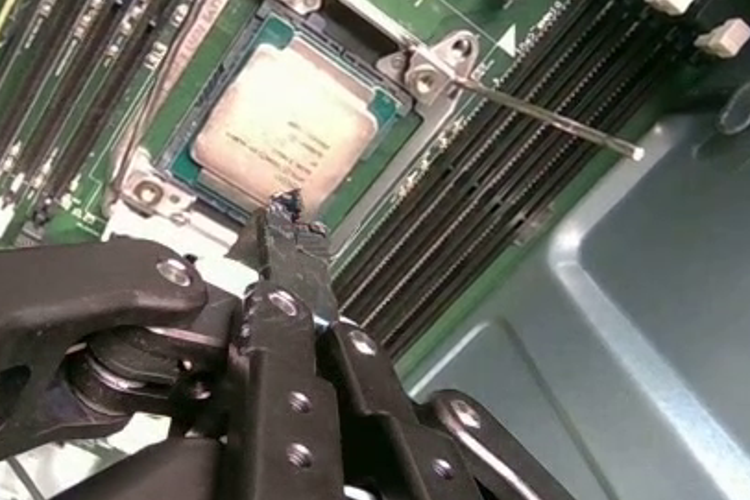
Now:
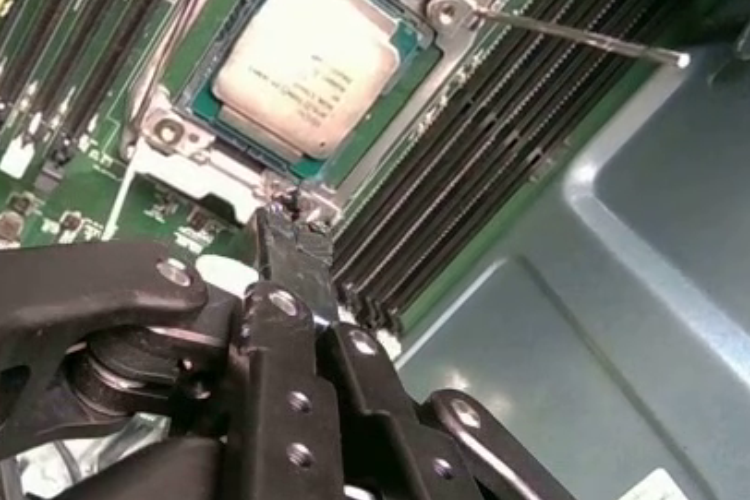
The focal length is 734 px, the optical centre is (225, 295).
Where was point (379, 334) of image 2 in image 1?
hidden
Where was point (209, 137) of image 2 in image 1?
[190, 198]
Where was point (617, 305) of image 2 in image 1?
[592, 380]
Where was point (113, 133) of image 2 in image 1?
[95, 192]
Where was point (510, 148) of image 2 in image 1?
[493, 212]
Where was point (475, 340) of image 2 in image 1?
hidden
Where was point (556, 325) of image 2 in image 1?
[533, 395]
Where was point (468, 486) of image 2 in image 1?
on the gripper
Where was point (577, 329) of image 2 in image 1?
[552, 401]
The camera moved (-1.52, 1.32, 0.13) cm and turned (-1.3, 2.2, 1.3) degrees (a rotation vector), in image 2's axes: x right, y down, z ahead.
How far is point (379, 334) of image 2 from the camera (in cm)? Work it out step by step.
In image 1: hidden, so can't triangulate
Depth by eye ~ 24.9 cm
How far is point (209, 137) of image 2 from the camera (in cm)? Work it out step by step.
In image 1: (190, 198)
Lens distortion: small
With the camera's turn undone = (190, 198) rotated by (1.3, -2.2, -1.3) degrees = (159, 182)
Shift in x = 159 - 209 = -50 px
Pixels from centre = 159 - 225 = -66 px
Depth = (focal length * move right - pixels from centre * move ahead) / shift = (734 * (-1.52) - (-66) * 0.13) / (-50) = (-1115.68 - (-8.58)) / (-50) = -1107.1 / (-50) = 22.1 cm
